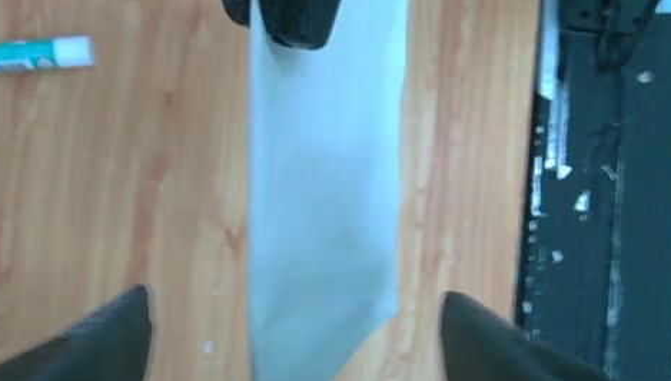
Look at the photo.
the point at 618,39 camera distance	475 millimeters.
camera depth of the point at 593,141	468 millimeters.
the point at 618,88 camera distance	474 millimeters.
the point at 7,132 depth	420 millimeters.
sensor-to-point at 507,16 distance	474 millimeters.
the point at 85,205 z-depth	420 millimeters.
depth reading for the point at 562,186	462 millimeters.
